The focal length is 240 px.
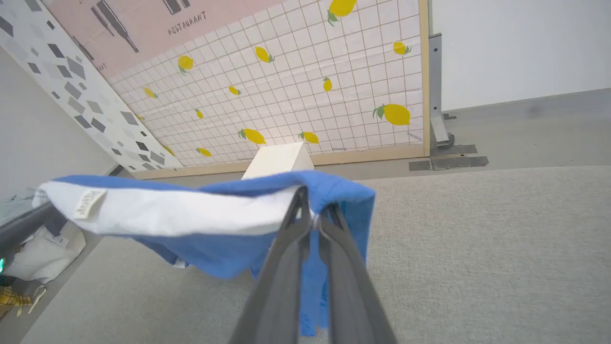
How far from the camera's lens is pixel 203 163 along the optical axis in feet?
4.171

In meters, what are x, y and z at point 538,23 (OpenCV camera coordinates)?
(0.683, -0.433, 0.662)

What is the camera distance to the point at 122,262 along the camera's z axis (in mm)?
463

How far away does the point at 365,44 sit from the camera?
66.6cm

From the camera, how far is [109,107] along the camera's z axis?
1.132 meters

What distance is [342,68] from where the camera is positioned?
729 millimetres

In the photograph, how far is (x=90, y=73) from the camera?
100.4 cm

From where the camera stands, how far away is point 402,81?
0.708 metres

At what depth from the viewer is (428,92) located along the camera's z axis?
2.334ft

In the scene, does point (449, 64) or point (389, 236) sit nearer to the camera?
point (389, 236)

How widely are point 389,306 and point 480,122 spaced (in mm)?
926

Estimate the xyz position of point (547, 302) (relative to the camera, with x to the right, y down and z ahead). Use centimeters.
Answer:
(22.6, 12.4, 21.1)

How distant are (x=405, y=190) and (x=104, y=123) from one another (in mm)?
1547

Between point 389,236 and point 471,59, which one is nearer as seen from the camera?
point 389,236

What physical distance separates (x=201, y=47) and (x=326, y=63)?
17.02 inches

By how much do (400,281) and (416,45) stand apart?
62.1 cm

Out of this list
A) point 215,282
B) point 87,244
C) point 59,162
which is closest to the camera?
point 215,282

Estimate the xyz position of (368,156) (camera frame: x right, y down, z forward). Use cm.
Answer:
(24.7, -5.3, 94.3)

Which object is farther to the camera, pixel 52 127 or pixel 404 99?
pixel 52 127

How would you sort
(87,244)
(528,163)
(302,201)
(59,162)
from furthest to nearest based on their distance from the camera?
(59,162)
(87,244)
(528,163)
(302,201)

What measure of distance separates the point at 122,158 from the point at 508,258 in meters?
1.823

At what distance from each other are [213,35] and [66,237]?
4.548 feet

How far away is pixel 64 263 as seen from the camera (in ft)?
3.971
